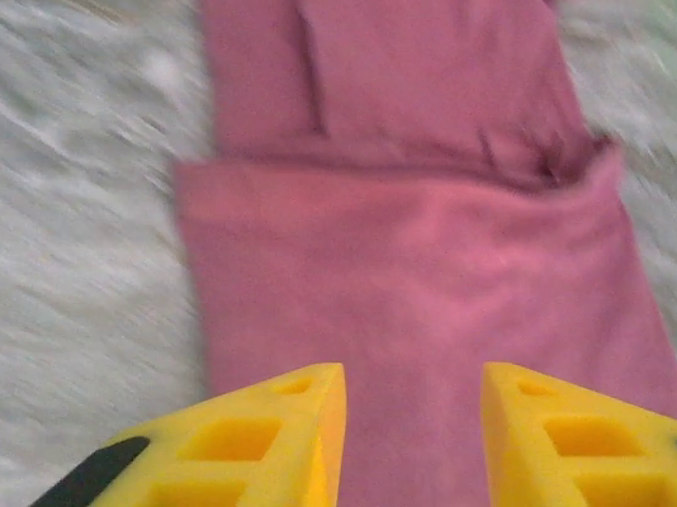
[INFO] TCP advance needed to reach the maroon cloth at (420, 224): 157 mm.
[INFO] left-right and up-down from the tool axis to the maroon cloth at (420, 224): Right 4 mm, down 48 mm.
